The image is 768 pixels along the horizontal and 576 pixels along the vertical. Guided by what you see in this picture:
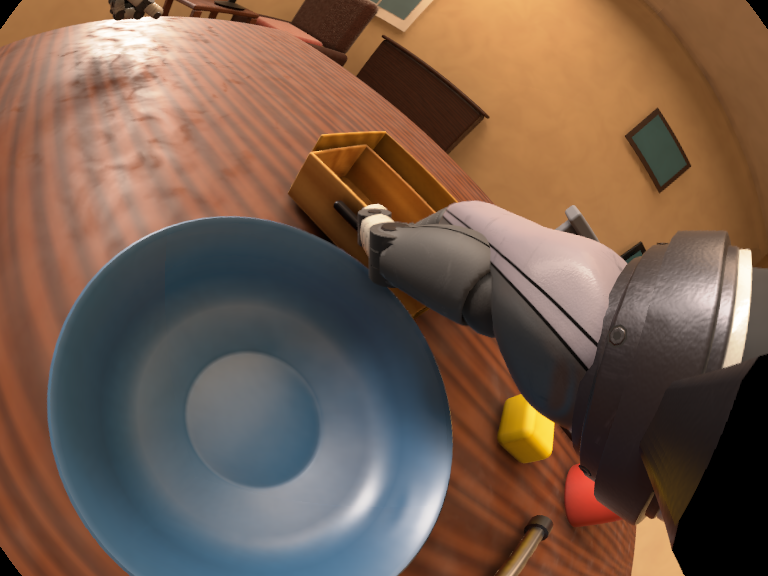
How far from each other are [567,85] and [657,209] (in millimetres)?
1697

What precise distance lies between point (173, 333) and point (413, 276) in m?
0.100

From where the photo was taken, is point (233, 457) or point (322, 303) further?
point (322, 303)

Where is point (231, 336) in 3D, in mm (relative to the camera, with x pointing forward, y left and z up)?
(113, 70, -22)

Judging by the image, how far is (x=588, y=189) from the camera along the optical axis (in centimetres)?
234.4

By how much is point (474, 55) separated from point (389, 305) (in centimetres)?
337.7

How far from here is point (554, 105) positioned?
6.840 feet

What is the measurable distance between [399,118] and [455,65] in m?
2.864

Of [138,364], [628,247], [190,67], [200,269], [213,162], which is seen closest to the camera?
[138,364]

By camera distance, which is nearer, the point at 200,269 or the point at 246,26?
the point at 200,269

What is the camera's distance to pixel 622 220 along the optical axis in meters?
2.276

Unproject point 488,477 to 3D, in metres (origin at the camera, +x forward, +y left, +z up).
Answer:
(0.168, -0.080, -0.144)

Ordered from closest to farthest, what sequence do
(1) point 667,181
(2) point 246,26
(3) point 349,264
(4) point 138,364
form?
1. (4) point 138,364
2. (3) point 349,264
3. (2) point 246,26
4. (1) point 667,181

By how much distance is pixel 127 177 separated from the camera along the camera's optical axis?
116 mm

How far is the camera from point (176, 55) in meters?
0.200

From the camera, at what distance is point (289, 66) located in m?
0.356

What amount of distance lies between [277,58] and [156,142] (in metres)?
0.368

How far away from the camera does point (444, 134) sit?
2.438 meters

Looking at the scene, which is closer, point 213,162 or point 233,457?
point 233,457

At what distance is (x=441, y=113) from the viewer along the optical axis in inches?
91.95

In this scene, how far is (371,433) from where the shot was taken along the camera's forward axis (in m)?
0.123

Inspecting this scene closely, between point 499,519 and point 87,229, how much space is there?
335mm

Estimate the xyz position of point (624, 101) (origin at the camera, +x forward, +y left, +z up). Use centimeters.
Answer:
(164.5, -249.8, 193.7)
